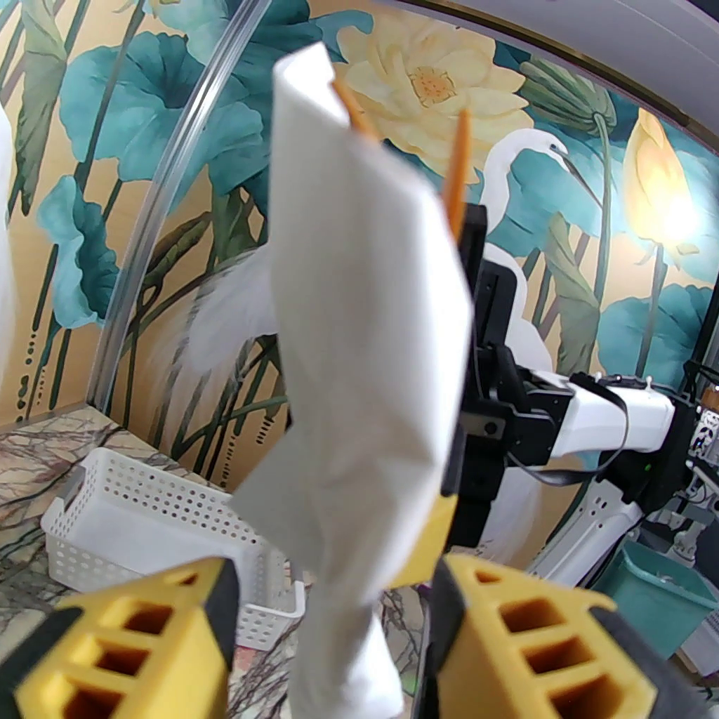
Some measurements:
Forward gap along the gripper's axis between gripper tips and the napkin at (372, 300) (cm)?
Estimated 0.5 centimeters.
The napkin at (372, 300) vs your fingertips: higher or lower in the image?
The napkin at (372, 300) is higher in the image.
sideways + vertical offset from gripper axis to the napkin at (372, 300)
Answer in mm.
Aligning the claw with the napkin at (372, 300) in the end effector's frame takes 11 millimeters to the right and 56 millimeters up.
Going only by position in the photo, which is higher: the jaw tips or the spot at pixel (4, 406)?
In the photo, the spot at pixel (4, 406) appears higher than the jaw tips.
